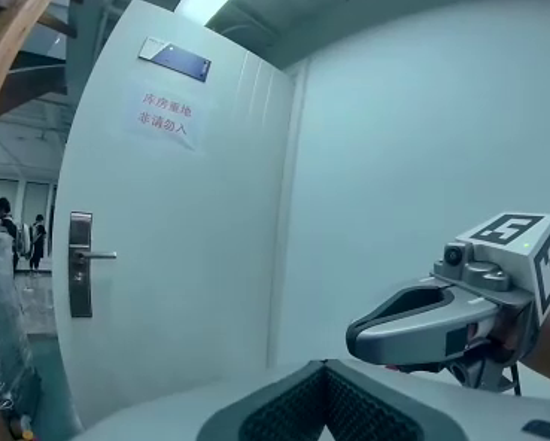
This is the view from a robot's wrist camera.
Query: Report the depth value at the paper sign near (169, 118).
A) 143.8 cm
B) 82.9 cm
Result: B
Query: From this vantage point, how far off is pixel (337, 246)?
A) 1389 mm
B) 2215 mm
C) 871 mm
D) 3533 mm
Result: C
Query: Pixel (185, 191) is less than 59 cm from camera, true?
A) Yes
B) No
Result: B
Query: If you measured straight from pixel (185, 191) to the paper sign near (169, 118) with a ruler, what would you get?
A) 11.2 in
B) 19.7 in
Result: A
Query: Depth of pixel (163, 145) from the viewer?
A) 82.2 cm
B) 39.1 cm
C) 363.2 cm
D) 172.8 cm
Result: A
